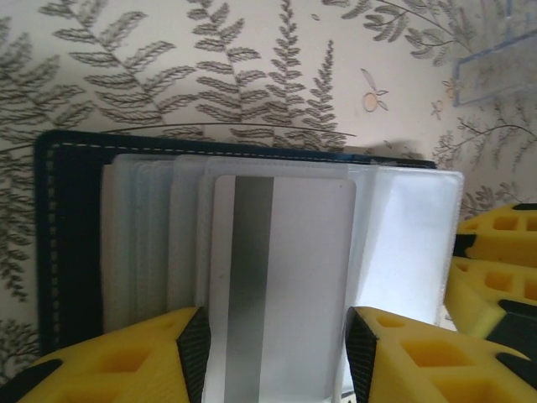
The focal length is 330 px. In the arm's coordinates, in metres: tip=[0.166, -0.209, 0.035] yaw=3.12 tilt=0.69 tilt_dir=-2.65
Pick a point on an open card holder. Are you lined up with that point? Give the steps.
Open card holder: pixel (71, 243)
Where the gripper would land if it went straight down: (263, 312)
Error right in the image ≈ -0.048 m
Error up in the image ≈ 0.026 m
Image right, in the arm's axes = (cos(yaw), sin(yaw)) = (cos(3.12), sin(3.12)) = (-1.000, 0.022)
Image up, in the arm's axes = (-sin(yaw), cos(yaw)) = (-0.022, -1.000)
Move = error right * image right + error up * image up = -0.048 * (-1.000, 0.022) + 0.026 * (-0.022, -1.000) = (0.047, -0.027) m
New position = tip + move = (0.166, -0.209) + (0.047, -0.027) = (0.213, -0.236) m
Distance to move = sqrt(0.047^2 + (-0.027)^2) = 0.054 m
Lined up (within 0.02 m)? 0.054 >= 0.02, so no
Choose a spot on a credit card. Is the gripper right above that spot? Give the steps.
Credit card: pixel (285, 269)
Where the gripper would land if it went straight down: (263, 312)
Error right in the image ≈ 0.007 m
Error up in the image ≈ 0.012 m
Image right, in the arm's axes = (cos(yaw), sin(yaw)) = (cos(3.12), sin(3.12)) = (-1.000, 0.022)
Image up, in the arm's axes = (-sin(yaw), cos(yaw)) = (-0.022, -1.000)
Move = error right * image right + error up * image up = 0.007 * (-1.000, 0.022) + 0.012 * (-0.022, -1.000) = (-0.007, -0.012) m
New position = tip + move = (0.166, -0.209) + (-0.007, -0.012) = (0.159, -0.221) m
Distance to move = sqrt((-0.007)^2 + (-0.012)^2) = 0.014 m
Lined up (within 0.02 m)? 0.014 < 0.02, so yes
